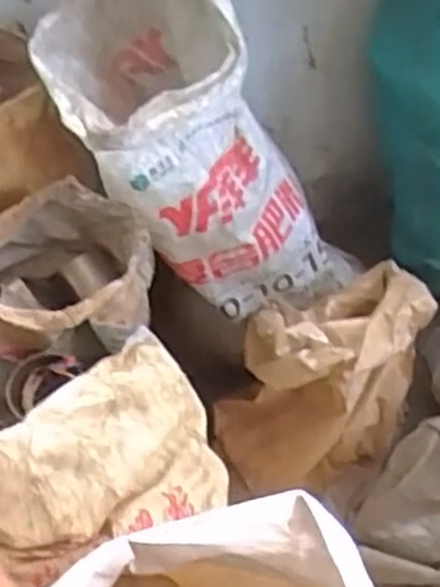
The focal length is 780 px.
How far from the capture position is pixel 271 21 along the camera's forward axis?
57.09 inches

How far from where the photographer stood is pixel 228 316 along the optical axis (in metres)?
1.318

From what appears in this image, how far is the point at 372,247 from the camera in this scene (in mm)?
1985

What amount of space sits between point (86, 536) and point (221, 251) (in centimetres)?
52.3

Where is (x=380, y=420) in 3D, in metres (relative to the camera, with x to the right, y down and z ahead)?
(0.274, 0.217, 1.299)

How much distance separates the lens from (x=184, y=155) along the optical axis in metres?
1.075

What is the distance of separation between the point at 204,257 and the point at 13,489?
0.544m

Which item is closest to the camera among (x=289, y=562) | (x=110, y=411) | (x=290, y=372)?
(x=289, y=562)

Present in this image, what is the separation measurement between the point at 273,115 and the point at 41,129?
0.501 meters

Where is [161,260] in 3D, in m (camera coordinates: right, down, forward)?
(-0.085, -0.046, 1.190)

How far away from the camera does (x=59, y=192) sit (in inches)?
44.23

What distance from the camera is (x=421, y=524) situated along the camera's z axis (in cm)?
110.1

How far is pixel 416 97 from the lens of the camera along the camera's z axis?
1.407 metres

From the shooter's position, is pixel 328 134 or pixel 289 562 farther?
pixel 328 134

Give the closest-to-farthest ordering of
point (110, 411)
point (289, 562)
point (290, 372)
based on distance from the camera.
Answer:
point (289, 562) → point (110, 411) → point (290, 372)

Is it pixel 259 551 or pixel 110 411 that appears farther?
pixel 110 411

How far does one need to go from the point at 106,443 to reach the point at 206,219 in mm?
418

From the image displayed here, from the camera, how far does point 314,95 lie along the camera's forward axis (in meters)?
1.505

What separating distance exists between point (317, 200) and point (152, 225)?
28.96 inches

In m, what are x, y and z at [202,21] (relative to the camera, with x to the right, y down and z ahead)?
(-0.022, -0.395, 1.213)

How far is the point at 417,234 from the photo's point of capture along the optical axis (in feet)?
5.497

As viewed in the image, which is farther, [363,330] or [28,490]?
[363,330]

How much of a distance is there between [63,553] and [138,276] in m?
0.403
